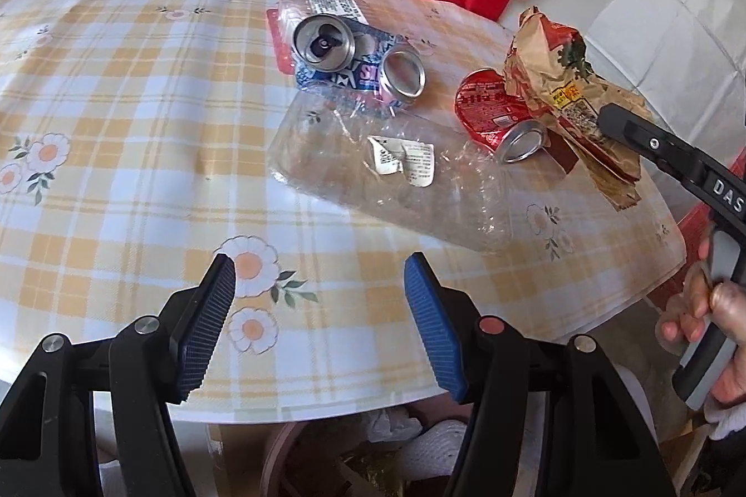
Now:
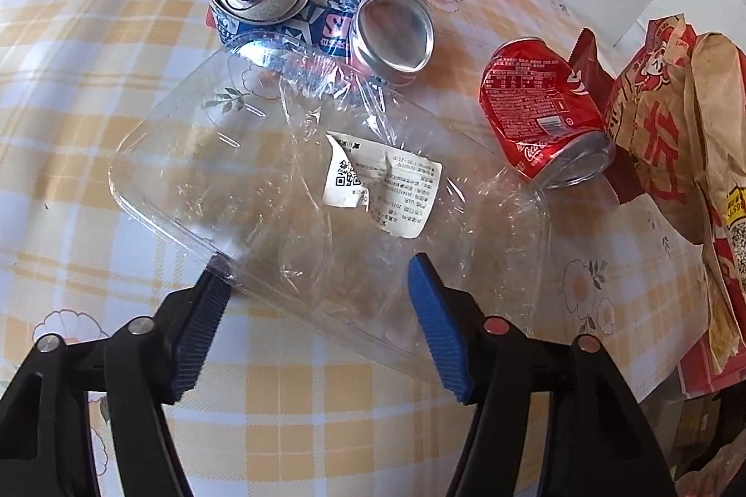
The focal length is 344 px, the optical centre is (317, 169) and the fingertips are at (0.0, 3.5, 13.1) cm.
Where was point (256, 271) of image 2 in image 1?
[352, 205]
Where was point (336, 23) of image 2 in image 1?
[368, 70]
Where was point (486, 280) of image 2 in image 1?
[473, 209]
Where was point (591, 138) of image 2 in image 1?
[526, 123]
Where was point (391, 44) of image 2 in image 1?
[402, 80]
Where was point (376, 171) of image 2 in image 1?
[399, 153]
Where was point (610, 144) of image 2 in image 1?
[541, 126]
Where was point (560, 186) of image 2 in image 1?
[516, 159]
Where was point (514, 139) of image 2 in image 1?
[479, 131]
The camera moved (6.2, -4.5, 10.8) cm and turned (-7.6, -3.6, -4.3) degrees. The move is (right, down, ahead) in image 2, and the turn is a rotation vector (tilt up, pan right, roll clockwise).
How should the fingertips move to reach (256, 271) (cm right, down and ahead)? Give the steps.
In image 1: (352, 205)
Lens distortion: small
Corrected for the turn = (352, 205) rotated by (7.6, 3.6, 4.3) degrees = (373, 163)
Parallax in x = 373 - 256 = 117 px
Pixels from centre = 373 - 317 = 56 px
Depth = (focal length * move right - pixels from centre * move ahead) / parallax = (344 * 6.2 - 56 * 10.8) / 117 = (2132.8 - 604.8) / 117 = 1528 / 117 = 13.1 cm
Right of the camera ~ -2.4 cm
Down from the camera ~ 4.0 cm
Offset = (right, down, depth) - fingertips = (-2.4, 4.0, 13.1) - (0.0, 3.5, 13.1) = (-2.4, 0.5, 0.0) cm
Is that point where the fingertips would close? maybe
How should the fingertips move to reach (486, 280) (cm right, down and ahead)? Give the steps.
In image 1: (473, 209)
Lens distortion: too large to triangulate
Depth ~ 14.8 cm
Right of the camera ~ 8.3 cm
Down from the camera ~ 5.5 cm
Offset = (right, down, depth) - fingertips = (8.3, 5.5, 14.8) - (0.0, 3.5, 13.1) = (8.3, 2.0, 1.7) cm
Is that point where the fingertips would close? no
